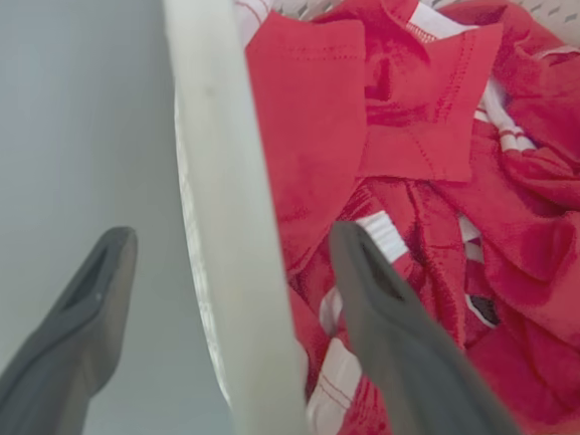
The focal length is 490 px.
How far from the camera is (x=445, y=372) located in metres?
0.074

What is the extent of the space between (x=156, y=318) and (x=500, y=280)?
0.158 meters

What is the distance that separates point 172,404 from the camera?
212mm

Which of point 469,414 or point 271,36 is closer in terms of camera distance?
point 469,414

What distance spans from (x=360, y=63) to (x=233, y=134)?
158mm

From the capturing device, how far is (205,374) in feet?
0.716

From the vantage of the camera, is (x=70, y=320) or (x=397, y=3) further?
(x=397, y=3)

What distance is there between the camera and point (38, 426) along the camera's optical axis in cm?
6.6

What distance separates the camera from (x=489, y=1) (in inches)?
10.37

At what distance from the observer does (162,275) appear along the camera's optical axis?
0.219 meters

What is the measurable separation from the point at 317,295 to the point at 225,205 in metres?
0.154

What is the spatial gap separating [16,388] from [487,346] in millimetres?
232

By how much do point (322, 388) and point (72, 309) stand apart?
5.27 inches

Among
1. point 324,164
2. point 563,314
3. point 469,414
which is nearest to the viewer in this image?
point 469,414

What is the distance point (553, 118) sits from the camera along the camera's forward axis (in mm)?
257

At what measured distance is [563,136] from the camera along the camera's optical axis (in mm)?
252

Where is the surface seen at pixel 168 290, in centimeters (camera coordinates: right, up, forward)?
(-5.4, -3.3, 21.9)

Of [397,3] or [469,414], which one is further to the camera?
[397,3]

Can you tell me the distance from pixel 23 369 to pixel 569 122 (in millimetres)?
260

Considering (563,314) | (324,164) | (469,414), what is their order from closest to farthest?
(469,414) → (324,164) → (563,314)

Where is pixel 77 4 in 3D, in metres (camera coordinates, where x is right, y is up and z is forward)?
(-0.100, 0.102, 0.226)

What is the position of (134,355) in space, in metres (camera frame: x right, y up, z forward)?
(-0.066, -0.059, 0.210)

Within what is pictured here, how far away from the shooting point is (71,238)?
8.19 inches
